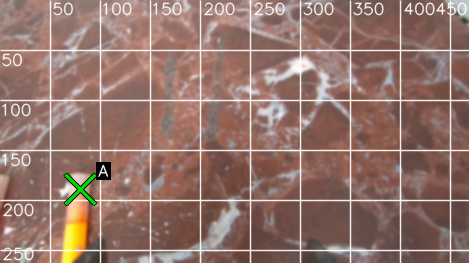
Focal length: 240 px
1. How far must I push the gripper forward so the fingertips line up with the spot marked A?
Looks like 8.5 centimetres.
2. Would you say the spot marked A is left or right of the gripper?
Hmm, left.
